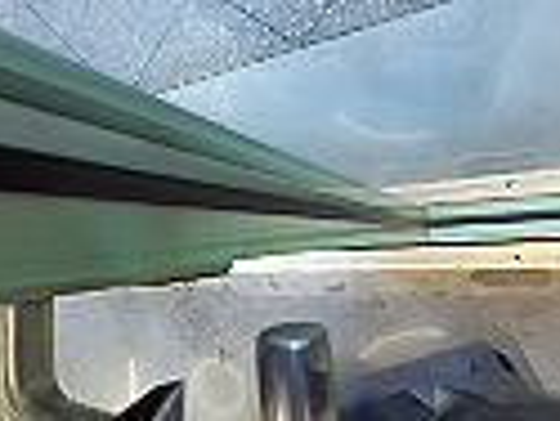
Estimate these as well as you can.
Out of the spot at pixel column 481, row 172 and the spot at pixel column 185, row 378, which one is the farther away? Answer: The spot at pixel column 185, row 378
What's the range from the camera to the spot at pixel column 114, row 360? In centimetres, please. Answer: 154 cm
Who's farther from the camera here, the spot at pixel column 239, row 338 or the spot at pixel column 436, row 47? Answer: The spot at pixel column 239, row 338
